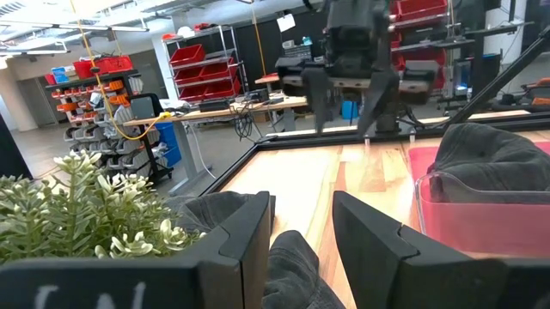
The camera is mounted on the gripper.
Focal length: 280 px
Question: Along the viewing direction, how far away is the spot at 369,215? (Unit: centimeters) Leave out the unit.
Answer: 8.1

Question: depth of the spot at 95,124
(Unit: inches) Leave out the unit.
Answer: 116.1

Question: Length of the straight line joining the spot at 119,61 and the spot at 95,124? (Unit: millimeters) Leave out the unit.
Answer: 714

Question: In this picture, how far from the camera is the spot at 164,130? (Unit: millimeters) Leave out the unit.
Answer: 3432

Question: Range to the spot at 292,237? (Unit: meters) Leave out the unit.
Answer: 0.338

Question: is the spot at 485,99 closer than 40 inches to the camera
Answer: Yes.

